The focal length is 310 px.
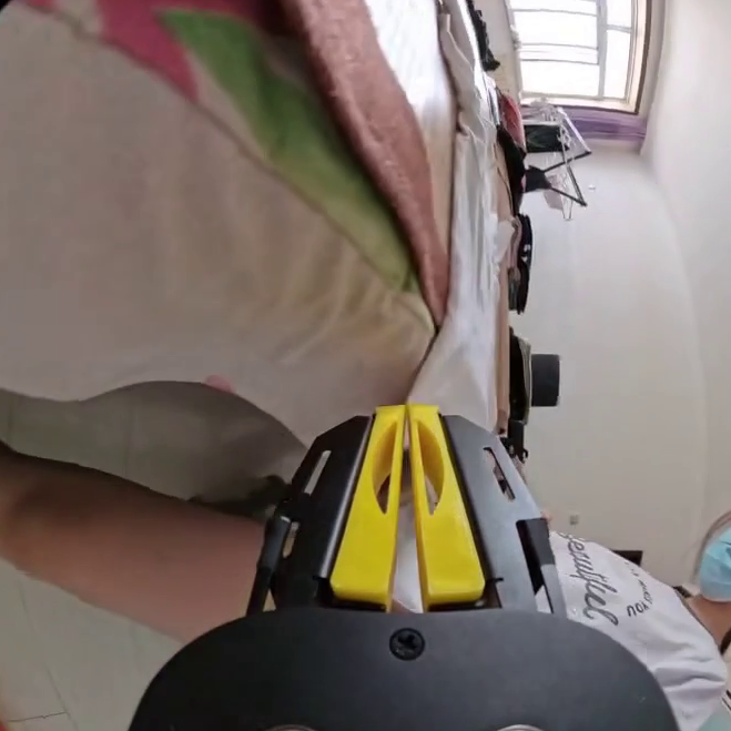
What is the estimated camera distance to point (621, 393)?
2759mm

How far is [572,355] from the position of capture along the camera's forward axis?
122.89 inches

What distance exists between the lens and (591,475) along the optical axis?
2.751 m

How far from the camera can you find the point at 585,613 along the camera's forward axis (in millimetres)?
270

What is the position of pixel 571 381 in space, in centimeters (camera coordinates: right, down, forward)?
(233.3, 11.9, 307.6)

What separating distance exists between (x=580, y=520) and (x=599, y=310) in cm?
249.7

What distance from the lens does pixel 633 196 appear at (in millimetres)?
2991

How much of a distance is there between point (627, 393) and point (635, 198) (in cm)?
279.9

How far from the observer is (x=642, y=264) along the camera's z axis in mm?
2847

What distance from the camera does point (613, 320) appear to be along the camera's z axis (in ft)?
9.662

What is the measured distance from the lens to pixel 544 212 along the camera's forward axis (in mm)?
3538

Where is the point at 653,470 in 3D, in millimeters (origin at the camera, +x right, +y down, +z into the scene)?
(3169, 1068, 2374)

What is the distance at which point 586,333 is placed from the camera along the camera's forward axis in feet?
10.123

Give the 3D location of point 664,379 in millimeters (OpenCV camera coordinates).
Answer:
(3348, 38, 2506)

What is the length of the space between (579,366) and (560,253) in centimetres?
148.2
